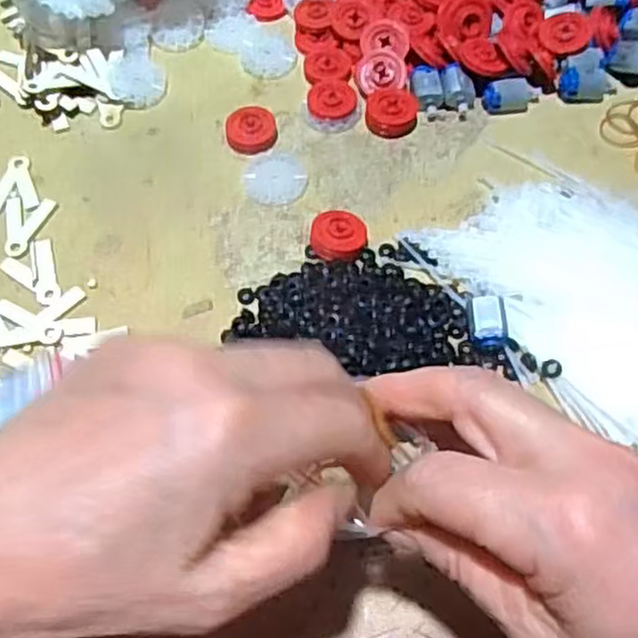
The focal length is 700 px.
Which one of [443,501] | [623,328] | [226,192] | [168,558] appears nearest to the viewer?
[168,558]

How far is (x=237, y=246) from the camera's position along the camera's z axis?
0.421 metres

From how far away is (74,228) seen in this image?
1.395 feet

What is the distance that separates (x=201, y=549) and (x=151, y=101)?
0.369 m

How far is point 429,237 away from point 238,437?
264 millimetres

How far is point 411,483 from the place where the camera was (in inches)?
8.38

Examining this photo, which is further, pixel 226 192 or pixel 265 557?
pixel 226 192

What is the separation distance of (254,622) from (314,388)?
16.8 cm

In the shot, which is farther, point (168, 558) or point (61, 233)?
point (61, 233)

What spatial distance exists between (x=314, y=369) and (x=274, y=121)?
293mm

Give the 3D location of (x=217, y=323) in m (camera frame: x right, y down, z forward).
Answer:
(-0.057, 0.003, 0.395)

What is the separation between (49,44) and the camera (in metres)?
0.479

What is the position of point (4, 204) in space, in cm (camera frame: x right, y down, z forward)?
(-19.9, -7.2, 43.2)

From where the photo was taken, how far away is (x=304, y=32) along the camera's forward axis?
501 millimetres

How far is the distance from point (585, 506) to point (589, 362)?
20.8cm

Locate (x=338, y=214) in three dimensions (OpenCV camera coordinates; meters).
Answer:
(0.011, -0.061, 0.415)

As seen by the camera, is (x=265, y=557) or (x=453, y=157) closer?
(x=265, y=557)

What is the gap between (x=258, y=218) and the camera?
0.432 m

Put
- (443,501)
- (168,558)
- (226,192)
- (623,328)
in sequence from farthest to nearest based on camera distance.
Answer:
(226,192)
(623,328)
(443,501)
(168,558)

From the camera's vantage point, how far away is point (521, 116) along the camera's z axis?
47.9 cm

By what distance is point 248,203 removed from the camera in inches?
17.19

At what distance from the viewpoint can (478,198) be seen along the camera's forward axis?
43.9 centimetres

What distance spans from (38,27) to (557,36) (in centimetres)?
34.8
